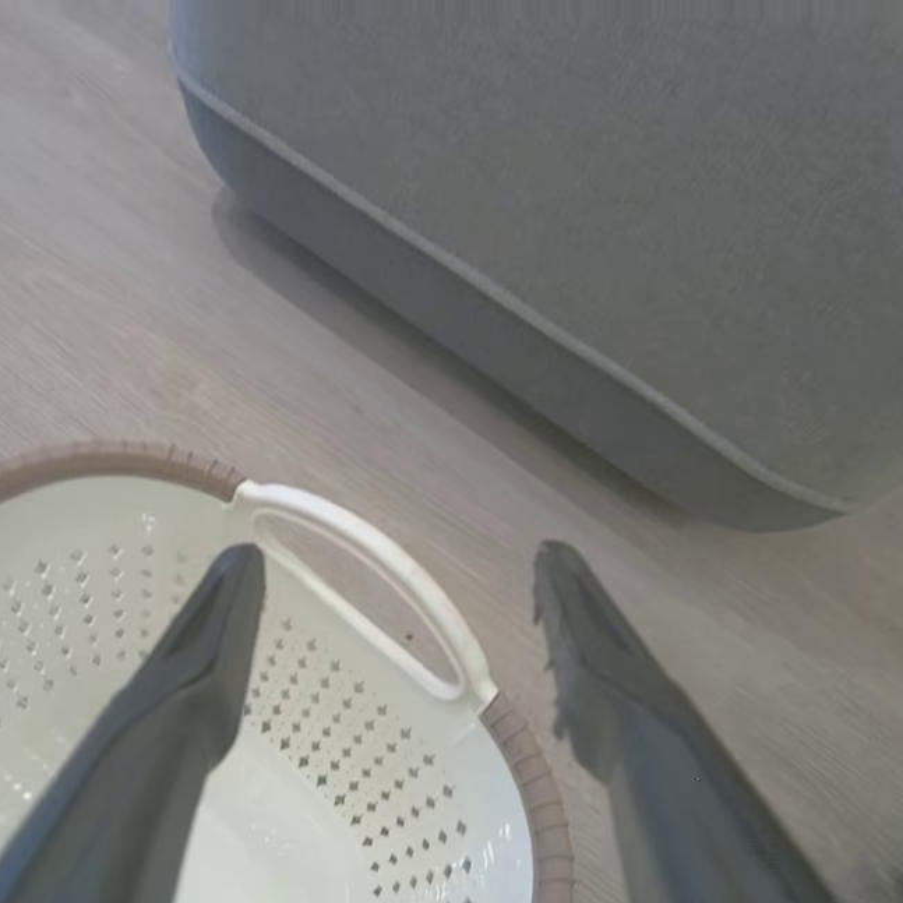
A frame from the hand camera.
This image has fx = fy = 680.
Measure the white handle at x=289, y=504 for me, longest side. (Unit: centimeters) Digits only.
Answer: 11.2
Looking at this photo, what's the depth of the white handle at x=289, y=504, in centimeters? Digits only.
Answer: 24.4
